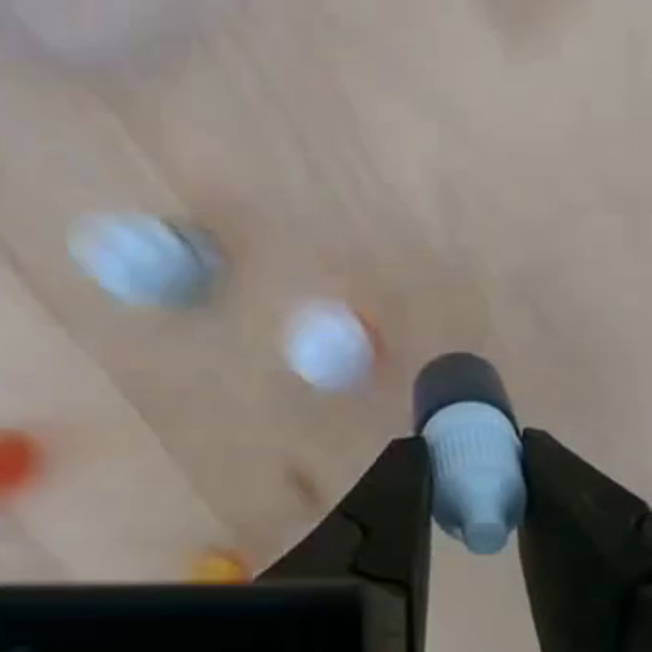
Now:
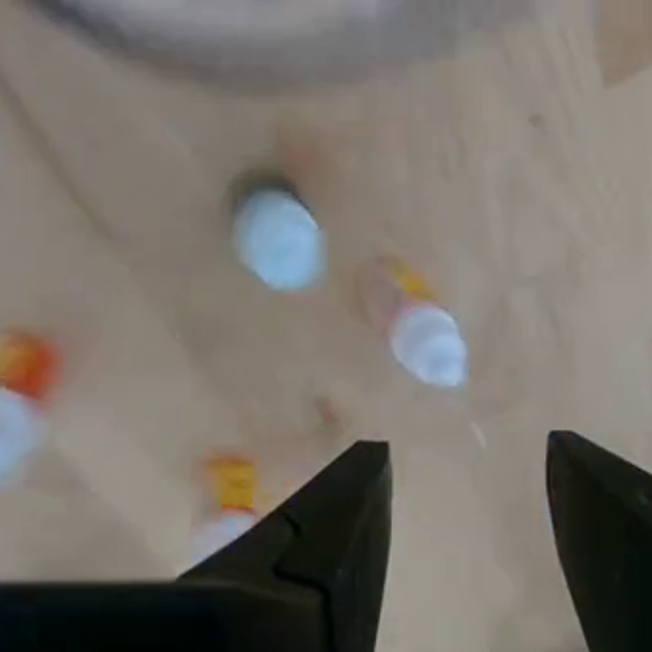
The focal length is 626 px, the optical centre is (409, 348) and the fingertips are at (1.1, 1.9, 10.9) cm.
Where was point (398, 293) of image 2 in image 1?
[351, 338]
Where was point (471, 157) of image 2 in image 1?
[382, 169]
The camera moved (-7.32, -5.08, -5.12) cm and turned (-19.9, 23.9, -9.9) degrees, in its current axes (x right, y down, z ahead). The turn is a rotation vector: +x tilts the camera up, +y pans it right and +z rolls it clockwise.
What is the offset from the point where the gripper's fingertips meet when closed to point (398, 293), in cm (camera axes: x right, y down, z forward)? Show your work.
Same point in image 1: (351, 338)
Lens distortion: small
With the camera's turn undone = (351, 338) rotated by (19.9, -23.9, 9.9) degrees = (66, 50)
Disparity in x = 66 − 398 = -332 px
Pixels from centre = 66 − 409 = -343 px
Depth = (focal length × move right − pixels from centre × move ahead) / disparity = (626 × (-7.32) − (-343) × (-5.12)) / (-332) = (-4582.32 − 1756.16) / (-332) = -6338.48 / (-332) = 19.1 cm
Right of the camera = (x − centre x) × depth / focal length = (398 − 409) × 19.1 / 626 = -0.3 cm
Down from the camera = (y − centre y) × depth / focal length = (293 − 348) × 19.1 / 626 = -1.7 cm
Offset = (right, down, depth) − fingertips = (-0.3, -1.7, 19.1) − (1.1, 1.9, 10.9) = (-1.4, -3.6, 8.2) cm
Between the fingers? no
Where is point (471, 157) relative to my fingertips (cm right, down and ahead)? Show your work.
Same point in image 1: (382, 169)
Lens distortion: small
With the camera's turn undone = (382, 169) rotated by (19.9, -23.9, 9.9) degrees = (129, -177)
Disparity in x = 129 − 471 = -342 px
Pixels from centre = 129 − 409 = -280 px
Depth = (focal length × move right − pixels from centre × move ahead) / disparity = (626 × (-7.32) − (-280) × (-5.12)) / (-342) = (-4582.32 − 1433.6) / (-342) = -6015.92 / (-342) = 17.6 cm
Right of the camera = (x − centre x) × depth / focal length = (471 − 409) × 17.6 / 626 = 1.7 cm
Down from the camera = (y − centre y) × depth / focal length = (157 − 348) × 17.6 / 626 = -5.4 cm
Offset = (right, down, depth) − fingertips = (1.7, -5.4, 17.6) − (1.1, 1.9, 10.9) = (0.6, -7.3, 6.7) cm
Between the fingers? no
